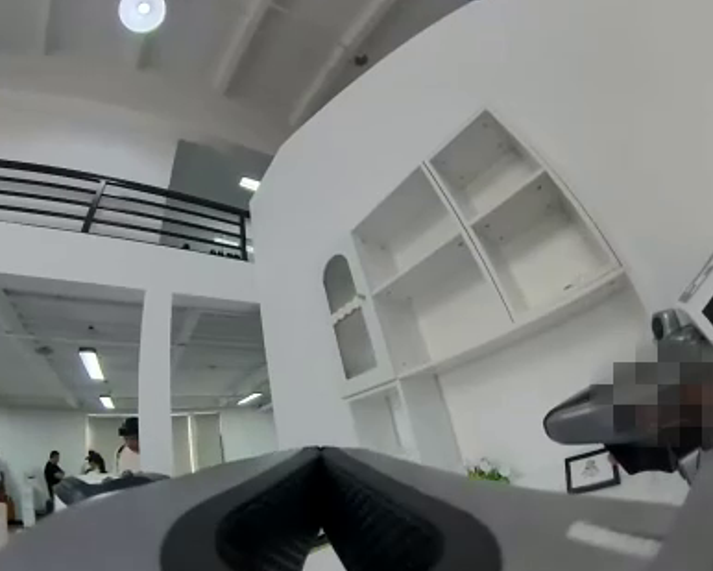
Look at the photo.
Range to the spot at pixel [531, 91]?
0.95 metres

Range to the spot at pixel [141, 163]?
2.70 metres

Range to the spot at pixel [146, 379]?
1.45 metres

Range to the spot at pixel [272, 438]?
6.27 metres

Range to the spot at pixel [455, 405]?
0.98 metres

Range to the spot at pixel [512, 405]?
0.83 metres

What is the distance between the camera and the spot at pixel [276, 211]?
2.52 metres

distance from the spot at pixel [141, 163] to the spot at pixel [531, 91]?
3.78 metres

